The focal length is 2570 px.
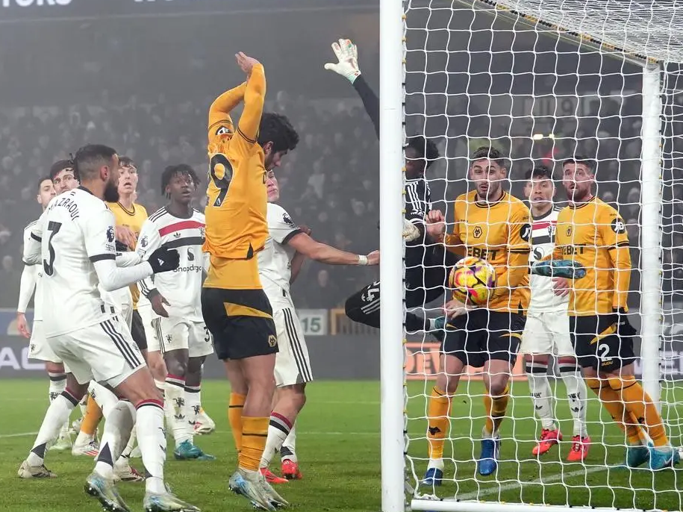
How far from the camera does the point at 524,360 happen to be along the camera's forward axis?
18.8m

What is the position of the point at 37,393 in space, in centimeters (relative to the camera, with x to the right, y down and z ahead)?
(-378, 171, 3194)

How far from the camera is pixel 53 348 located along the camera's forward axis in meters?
12.7

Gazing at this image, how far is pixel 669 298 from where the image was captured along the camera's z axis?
34.1 meters

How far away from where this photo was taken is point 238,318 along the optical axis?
12.6 meters

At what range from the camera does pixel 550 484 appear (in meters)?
14.6

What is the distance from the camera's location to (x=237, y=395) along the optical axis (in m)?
13.8

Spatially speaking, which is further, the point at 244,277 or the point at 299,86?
the point at 299,86

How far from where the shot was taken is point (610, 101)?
40.8 m

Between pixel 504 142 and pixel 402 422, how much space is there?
3017 centimetres

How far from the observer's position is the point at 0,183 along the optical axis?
46.9 m

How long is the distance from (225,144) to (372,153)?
31.0 m

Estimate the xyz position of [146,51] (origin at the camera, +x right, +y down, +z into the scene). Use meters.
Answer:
(-3.57, -3.74, 47.00)

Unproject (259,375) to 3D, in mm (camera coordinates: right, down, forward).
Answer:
(-405, 591, 12665)

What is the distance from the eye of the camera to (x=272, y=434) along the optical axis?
15.0m

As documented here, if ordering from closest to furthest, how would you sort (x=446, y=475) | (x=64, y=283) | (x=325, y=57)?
(x=64, y=283)
(x=446, y=475)
(x=325, y=57)

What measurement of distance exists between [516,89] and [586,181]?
2510 cm

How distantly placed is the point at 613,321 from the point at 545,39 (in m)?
25.5

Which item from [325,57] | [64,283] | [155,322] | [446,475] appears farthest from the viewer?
[325,57]

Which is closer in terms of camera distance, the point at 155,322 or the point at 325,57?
the point at 155,322

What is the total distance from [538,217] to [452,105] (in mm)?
24067

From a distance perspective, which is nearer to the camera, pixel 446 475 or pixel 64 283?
pixel 64 283

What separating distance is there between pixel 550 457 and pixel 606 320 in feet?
6.32
